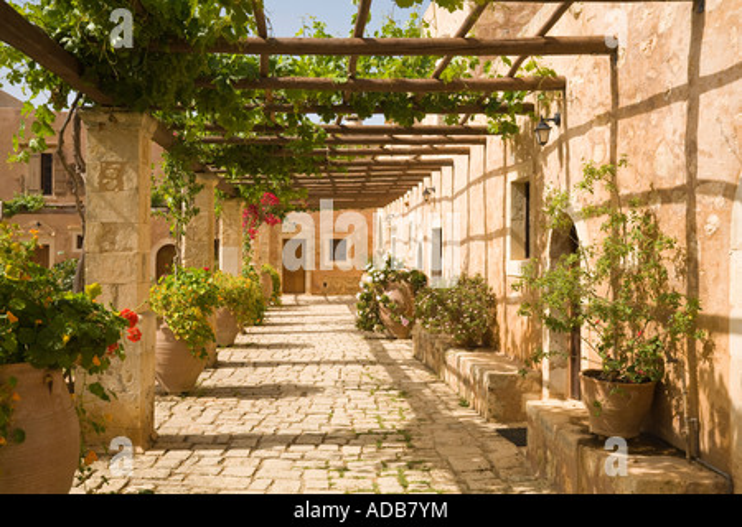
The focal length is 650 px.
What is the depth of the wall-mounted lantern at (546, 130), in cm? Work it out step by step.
Edges: (560, 113), (537, 143)
Real size ≈ 33.0 cm
Size in the image = √((560 - 537)² + (143 - 113)²) = 38 px
Depth = focal length × real size / size in the image = 650 × 33.0 / 38 = 564.5 cm
